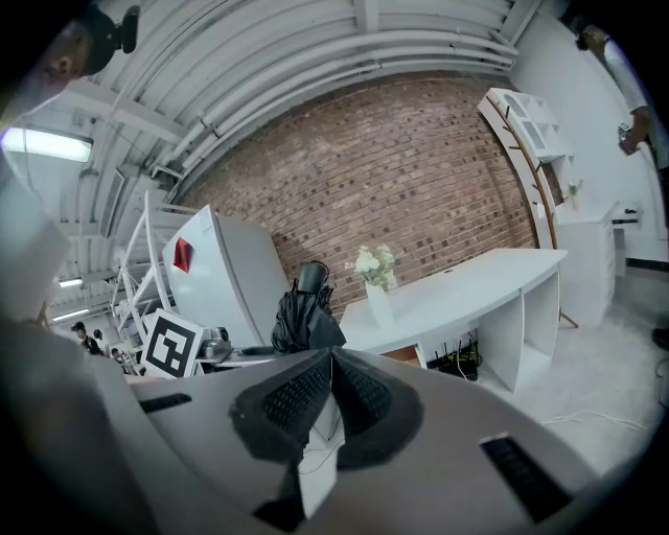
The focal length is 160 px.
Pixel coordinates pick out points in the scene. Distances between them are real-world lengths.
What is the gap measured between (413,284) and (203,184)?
2.127 metres

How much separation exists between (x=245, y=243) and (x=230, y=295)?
0.308 meters

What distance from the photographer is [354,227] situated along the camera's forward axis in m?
1.057

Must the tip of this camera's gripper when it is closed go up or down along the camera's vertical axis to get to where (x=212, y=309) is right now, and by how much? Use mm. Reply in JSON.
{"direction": "down", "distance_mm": 134}

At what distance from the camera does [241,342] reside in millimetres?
598

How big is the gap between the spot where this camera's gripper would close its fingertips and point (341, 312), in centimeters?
106.4

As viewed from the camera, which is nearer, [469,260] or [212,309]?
[212,309]

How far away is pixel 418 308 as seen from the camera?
631 millimetres

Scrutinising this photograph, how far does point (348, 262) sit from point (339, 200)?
17.55 inches

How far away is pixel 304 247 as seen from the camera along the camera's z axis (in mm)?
1133

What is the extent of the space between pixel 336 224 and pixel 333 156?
52.2 centimetres

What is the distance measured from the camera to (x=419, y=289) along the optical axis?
83.0cm

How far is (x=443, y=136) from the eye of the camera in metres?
0.859

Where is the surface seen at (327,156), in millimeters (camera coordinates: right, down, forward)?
(-49, -837, 1031)

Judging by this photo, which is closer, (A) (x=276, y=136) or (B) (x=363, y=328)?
(B) (x=363, y=328)

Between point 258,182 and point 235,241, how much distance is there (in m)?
0.745

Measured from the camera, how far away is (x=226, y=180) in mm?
1191

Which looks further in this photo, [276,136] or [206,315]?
[276,136]

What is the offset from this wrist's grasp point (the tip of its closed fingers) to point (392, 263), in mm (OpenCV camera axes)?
(227, -72, 471)

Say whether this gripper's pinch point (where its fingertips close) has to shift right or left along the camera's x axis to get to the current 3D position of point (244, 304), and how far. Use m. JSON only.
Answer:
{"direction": "left", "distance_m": 0.381}

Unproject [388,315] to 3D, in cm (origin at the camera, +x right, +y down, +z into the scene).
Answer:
(21.1, 18.1, 58.7)

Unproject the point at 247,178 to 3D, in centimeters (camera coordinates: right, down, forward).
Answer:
(-74.8, -78.0, 115.4)

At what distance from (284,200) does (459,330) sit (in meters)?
1.550

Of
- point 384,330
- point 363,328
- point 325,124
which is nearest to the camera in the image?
point 384,330

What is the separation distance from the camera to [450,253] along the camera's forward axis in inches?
37.75

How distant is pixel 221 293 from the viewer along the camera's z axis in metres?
0.591

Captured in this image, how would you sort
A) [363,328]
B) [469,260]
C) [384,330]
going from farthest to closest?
[469,260] → [363,328] → [384,330]
